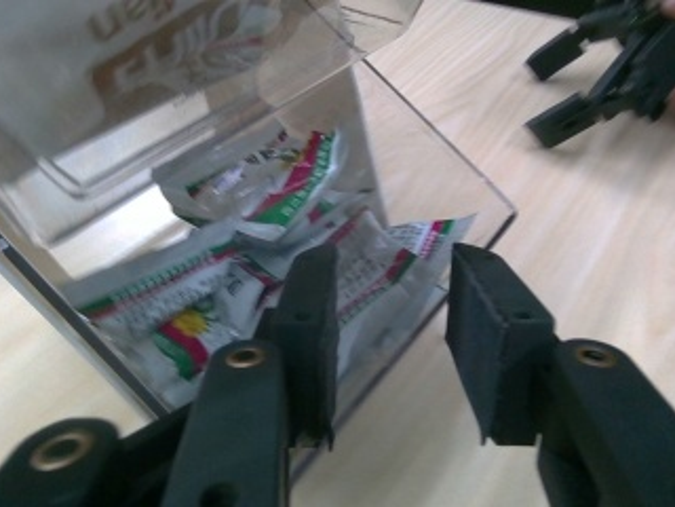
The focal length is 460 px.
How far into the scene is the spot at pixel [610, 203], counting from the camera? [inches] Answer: about 10.7 inches
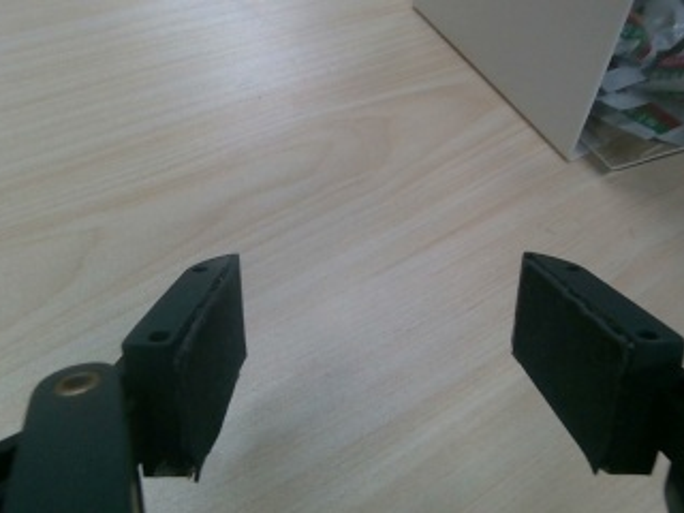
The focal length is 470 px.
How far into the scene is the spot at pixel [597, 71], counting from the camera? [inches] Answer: about 6.9 inches
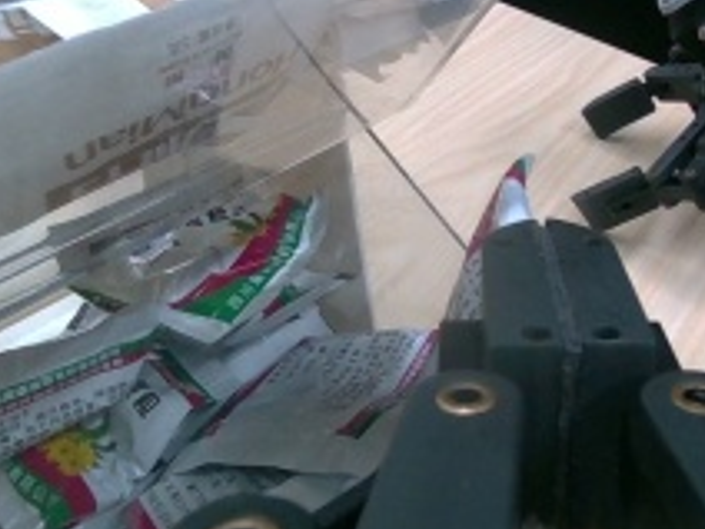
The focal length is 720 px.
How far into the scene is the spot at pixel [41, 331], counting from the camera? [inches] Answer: about 11.8 inches
